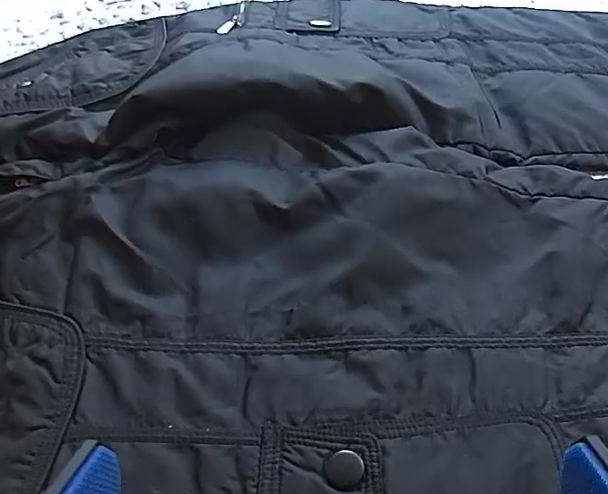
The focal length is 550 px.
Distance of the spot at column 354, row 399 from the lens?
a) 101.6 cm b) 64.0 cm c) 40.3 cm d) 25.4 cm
d)

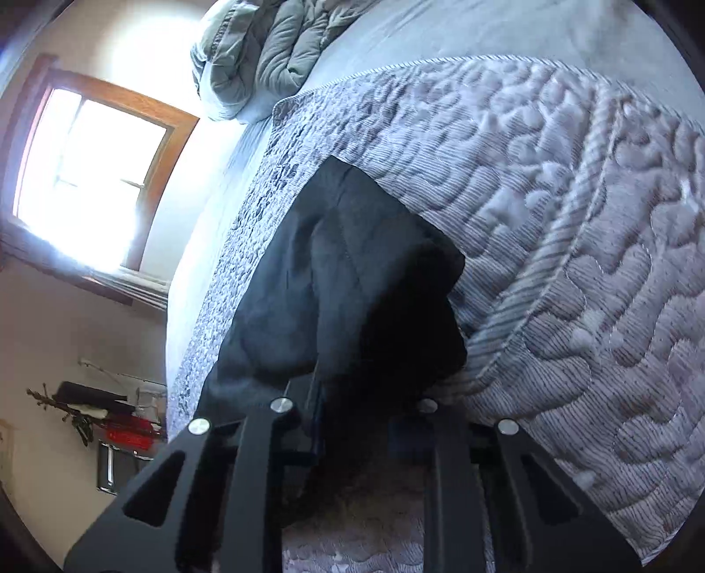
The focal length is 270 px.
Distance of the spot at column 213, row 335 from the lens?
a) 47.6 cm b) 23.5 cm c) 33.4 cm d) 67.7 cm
a)

